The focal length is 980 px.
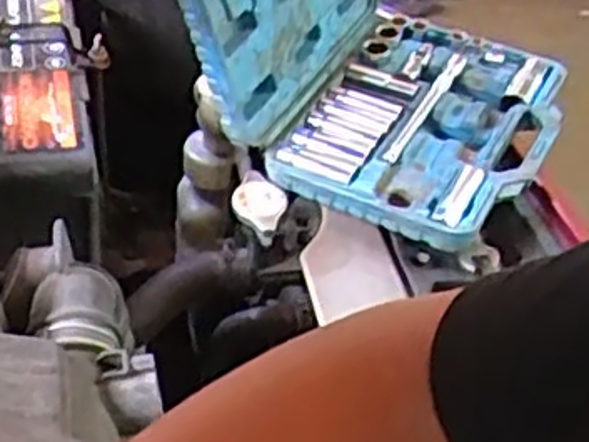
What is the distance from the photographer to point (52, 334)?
1.839 ft

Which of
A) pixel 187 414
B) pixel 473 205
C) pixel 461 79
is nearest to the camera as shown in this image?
pixel 187 414

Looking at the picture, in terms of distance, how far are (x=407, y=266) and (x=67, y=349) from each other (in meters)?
0.298

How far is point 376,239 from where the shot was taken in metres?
0.753

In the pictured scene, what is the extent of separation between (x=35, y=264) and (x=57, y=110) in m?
0.151

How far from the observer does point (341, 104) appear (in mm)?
827

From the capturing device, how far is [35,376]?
51.7 centimetres

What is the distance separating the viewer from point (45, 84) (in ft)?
2.425

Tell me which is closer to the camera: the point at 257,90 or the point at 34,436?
the point at 34,436

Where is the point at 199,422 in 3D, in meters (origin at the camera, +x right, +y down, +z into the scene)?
(-0.032, 0.067, 0.325)

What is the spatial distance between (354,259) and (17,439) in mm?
327

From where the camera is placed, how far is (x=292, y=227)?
0.856 m

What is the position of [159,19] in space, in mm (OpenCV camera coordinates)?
(-133, -199, 953)

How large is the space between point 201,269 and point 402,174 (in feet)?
0.583

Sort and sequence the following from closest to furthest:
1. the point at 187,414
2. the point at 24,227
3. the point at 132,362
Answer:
the point at 187,414 → the point at 132,362 → the point at 24,227

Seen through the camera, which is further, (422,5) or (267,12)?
(422,5)

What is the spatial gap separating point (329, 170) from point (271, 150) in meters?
0.049

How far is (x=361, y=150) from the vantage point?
2.642 ft

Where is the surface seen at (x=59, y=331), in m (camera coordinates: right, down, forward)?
(-0.137, 0.064, 0.563)

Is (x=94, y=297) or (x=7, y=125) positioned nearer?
(x=94, y=297)

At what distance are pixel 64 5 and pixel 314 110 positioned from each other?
232 mm

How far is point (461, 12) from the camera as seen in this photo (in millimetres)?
2748

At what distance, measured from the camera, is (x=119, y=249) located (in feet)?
3.256
